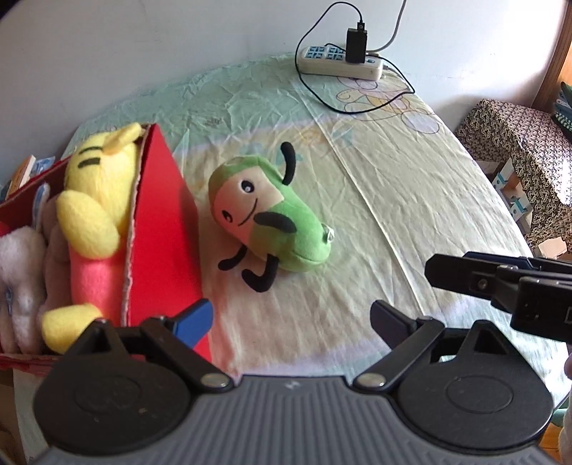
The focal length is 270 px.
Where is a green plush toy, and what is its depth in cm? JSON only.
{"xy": [255, 204], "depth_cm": 21.9}
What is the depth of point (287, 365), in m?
0.213
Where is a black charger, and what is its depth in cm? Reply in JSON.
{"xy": [356, 39], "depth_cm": 37.0}
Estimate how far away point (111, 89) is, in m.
0.448
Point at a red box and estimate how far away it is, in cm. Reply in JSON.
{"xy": [163, 264], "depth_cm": 17.2}
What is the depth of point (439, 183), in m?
0.305
